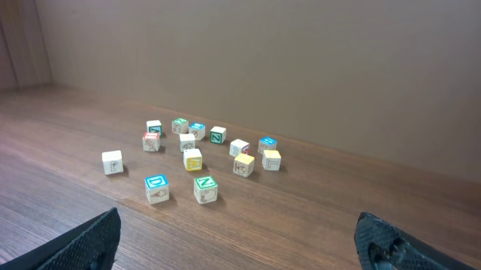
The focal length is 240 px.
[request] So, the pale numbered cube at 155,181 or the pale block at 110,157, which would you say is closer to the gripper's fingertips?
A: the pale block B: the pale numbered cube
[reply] B
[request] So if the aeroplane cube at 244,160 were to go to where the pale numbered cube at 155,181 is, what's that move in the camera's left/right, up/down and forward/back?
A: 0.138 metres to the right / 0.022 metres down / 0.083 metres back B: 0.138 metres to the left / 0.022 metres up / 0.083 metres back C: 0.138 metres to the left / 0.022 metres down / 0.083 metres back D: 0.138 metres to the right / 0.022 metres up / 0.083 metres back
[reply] C
